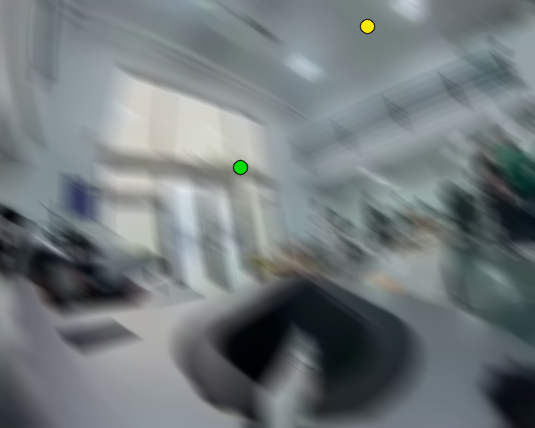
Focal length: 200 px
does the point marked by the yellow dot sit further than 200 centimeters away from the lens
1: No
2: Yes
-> 2
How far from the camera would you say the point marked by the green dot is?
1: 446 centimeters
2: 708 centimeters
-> 1
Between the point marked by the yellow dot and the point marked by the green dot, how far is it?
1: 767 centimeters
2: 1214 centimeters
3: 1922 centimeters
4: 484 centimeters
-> 4
